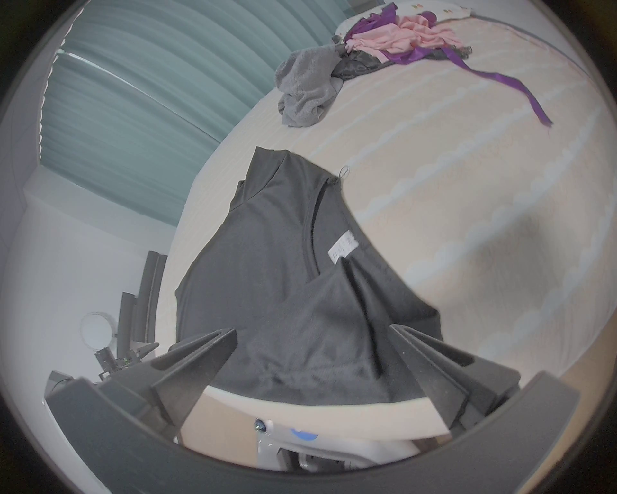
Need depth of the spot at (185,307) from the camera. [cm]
39
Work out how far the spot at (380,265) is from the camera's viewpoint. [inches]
5
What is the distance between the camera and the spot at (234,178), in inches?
19
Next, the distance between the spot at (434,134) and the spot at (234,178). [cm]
51
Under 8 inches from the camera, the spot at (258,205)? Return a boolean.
false
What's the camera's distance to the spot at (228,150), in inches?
30
